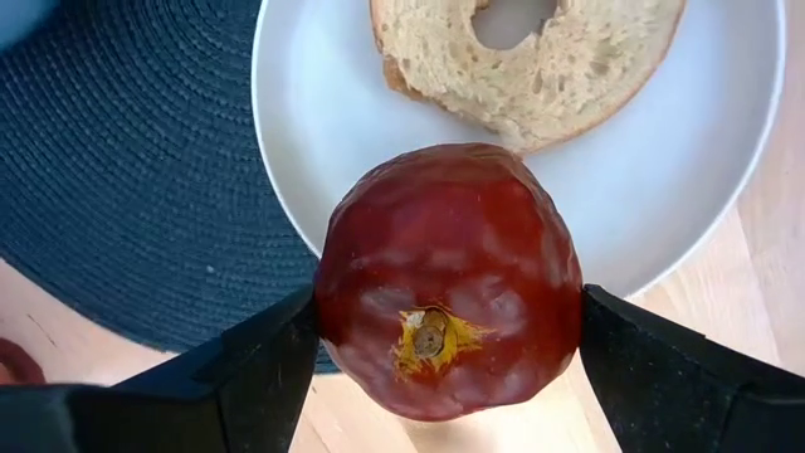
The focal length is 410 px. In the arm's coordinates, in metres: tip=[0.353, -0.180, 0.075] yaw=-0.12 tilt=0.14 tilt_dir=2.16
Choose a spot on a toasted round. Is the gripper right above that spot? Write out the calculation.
Toasted round: at (541, 63)
Going straight down, the gripper lands at: (443, 302)
Gap right in the picture ≈ 0.032 m
Gap up in the picture ≈ 0.066 m
Picture right, in the arm's axes = (cos(yaw), sin(yaw)) = (cos(-0.12), sin(-0.12)) = (0.993, -0.120)
Picture up, in the arm's axes = (-sin(yaw), cos(yaw)) = (0.120, 0.993)
Move = gap right × picture right + gap up × picture up = 0.032 × (0.993, -0.120) + 0.066 × (0.120, 0.993) = (0.040, 0.062) m
New position = tip + move = (0.353, -0.180) + (0.040, 0.062) = (0.393, -0.118) m
Length of the move = √(0.040² + 0.062²) = 0.074 m
Lined up (within 0.02 m)? 0.074 ≥ 0.02, so no
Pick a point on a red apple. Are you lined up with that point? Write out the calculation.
Red apple: at (448, 277)
Going straight down, the gripper lands at: (443, 302)
Gap right in the picture ≈ 0.001 m
Gap up in the picture ≈ 0.015 m
Picture right, in the arm's axes = (cos(yaw), sin(yaw)) = (cos(-0.12), sin(-0.12)) = (0.993, -0.120)
Picture up, in the arm's axes = (-sin(yaw), cos(yaw)) = (0.120, 0.993)
Move = gap right × picture right + gap up × picture up = 0.001 × (0.993, -0.120) + 0.015 × (0.120, 0.993) = (0.003, 0.015) m
New position = tip + move = (0.353, -0.180) + (0.003, 0.015) = (0.356, -0.165) m
Length of the move = √(0.003² + 0.015²) = 0.015 m
Lined up (within 0.02 m)? 0.015 < 0.02, so yes
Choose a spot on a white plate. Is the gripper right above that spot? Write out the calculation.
White plate: at (681, 189)
Going straight down, the gripper lands at: (443, 302)
Gap right in the picture ≈ 0.094 m
Gap up in the picture ≈ 0.021 m
Picture right, in the arm's axes = (cos(yaw), sin(yaw)) = (cos(-0.12), sin(-0.12)) = (0.993, -0.120)
Picture up, in the arm's axes = (-sin(yaw), cos(yaw)) = (0.120, 0.993)
Move = gap right × picture right + gap up × picture up = 0.094 × (0.993, -0.120) + 0.021 × (0.120, 0.993) = (0.096, 0.010) m
New position = tip + move = (0.353, -0.180) + (0.096, 0.010) = (0.449, -0.170) m
Length of the move = √(0.096² + 0.010²) = 0.097 m
Lined up (within 0.02 m)? 0.097 ≥ 0.02, so no
